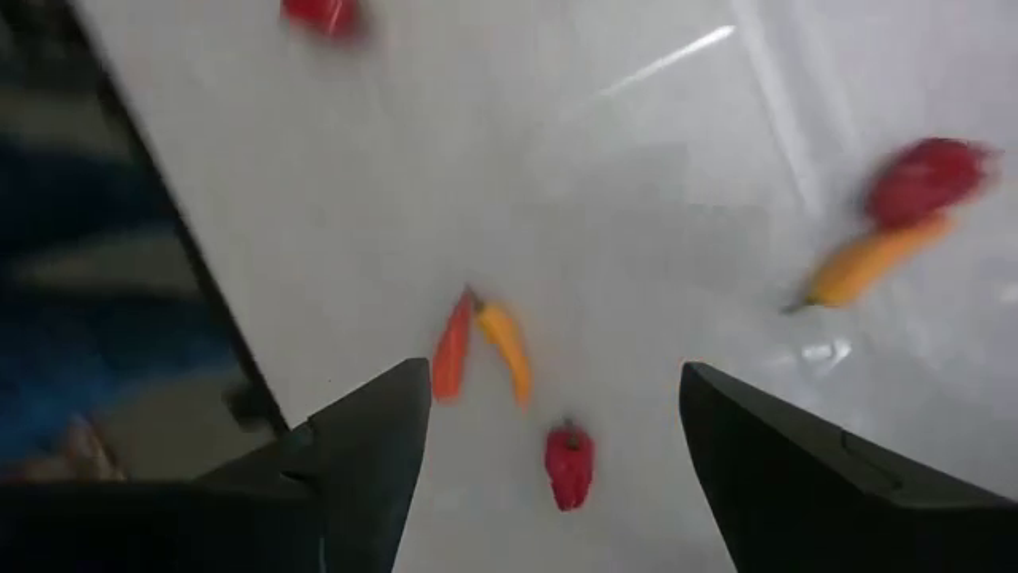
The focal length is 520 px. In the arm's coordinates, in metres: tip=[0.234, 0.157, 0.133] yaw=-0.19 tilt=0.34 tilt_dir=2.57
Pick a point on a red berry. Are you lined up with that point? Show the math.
Red berry: at (568, 462)
Where the gripper would land: (628, 265)
Offset right in the picture ≈ -0.020 m
Offset up in the picture ≈ -0.090 m
Picture right, in the arm's axes = (cos(yaw), sin(yaw)) = (cos(-0.19), sin(-0.19)) = (0.982, -0.189)
Picture up, in the arm's axes = (-sin(yaw), cos(yaw)) = (0.189, 0.982)
Move = offset right × picture right + offset up × picture up = -0.020 × (0.982, -0.189) + (-0.090) × (0.189, 0.982) = (-0.037, -0.085) m
New position = tip + move = (0.234, 0.157) + (-0.037, -0.085) = (0.197, 0.072) m
Length of the move = √((-0.037)² + (-0.085)²) = 0.093 m
Lined up (within 0.02 m)? 0.093 ≥ 0.02, so no
